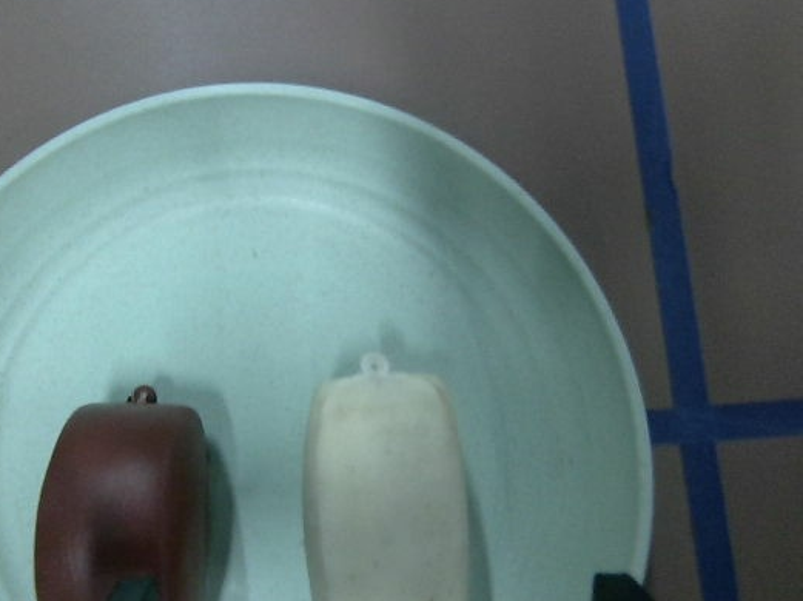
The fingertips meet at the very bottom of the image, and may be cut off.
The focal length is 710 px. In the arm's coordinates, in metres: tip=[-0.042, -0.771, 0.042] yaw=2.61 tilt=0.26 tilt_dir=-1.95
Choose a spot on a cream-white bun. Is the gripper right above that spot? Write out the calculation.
Cream-white bun: at (387, 510)
Where the gripper would land: (369, 592)
Gap right in the image ≈ 0.005 m
Gap up in the image ≈ 0.018 m
Image right, in the arm's axes = (cos(yaw), sin(yaw)) = (cos(2.61), sin(2.61)) = (-0.862, 0.507)
Image up, in the arm's axes = (-sin(yaw), cos(yaw)) = (-0.507, -0.862)
Move = gap right * image right + gap up * image up = 0.005 * (-0.862, 0.507) + 0.018 * (-0.507, -0.862) = (-0.013, -0.013) m
Target = tip + move = (-0.042, -0.771) + (-0.013, -0.013) = (-0.055, -0.784) m
Length of the move = sqrt((-0.013)^2 + (-0.013)^2) = 0.018 m
Lined up (within 0.02 m)? 0.018 < 0.02, so yes
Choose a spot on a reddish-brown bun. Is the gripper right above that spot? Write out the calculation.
Reddish-brown bun: at (127, 521)
Where the gripper would land: (369, 592)
Gap right in the image ≈ -0.054 m
Gap up in the image ≈ 0.016 m
Image right, in the arm's axes = (cos(yaw), sin(yaw)) = (cos(2.61), sin(2.61)) = (-0.862, 0.507)
Image up, in the arm's axes = (-sin(yaw), cos(yaw)) = (-0.507, -0.862)
Move = gap right * image right + gap up * image up = -0.054 * (-0.862, 0.507) + 0.016 * (-0.507, -0.862) = (0.038, -0.041) m
Target = tip + move = (-0.042, -0.771) + (0.038, -0.041) = (-0.004, -0.812) m
Length of the move = sqrt(0.038^2 + (-0.041)^2) = 0.056 m
Lined up (within 0.02 m)? 0.056 >= 0.02, so no
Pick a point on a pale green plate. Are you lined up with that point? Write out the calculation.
Pale green plate: at (250, 227)
Where the gripper would land: (369, 592)
Gap right in the image ≈ -0.031 m
Gap up in the image ≈ 0.096 m
Image right, in the arm's axes = (cos(yaw), sin(yaw)) = (cos(2.61), sin(2.61)) = (-0.862, 0.507)
Image up, in the arm's axes = (-sin(yaw), cos(yaw)) = (-0.507, -0.862)
Move = gap right * image right + gap up * image up = -0.031 * (-0.862, 0.507) + 0.096 * (-0.507, -0.862) = (-0.022, -0.098) m
Target = tip + move = (-0.042, -0.771) + (-0.022, -0.098) = (-0.064, -0.869) m
Length of the move = sqrt((-0.022)^2 + (-0.098)^2) = 0.100 m
Lined up (within 0.02 m)? 0.100 >= 0.02, so no
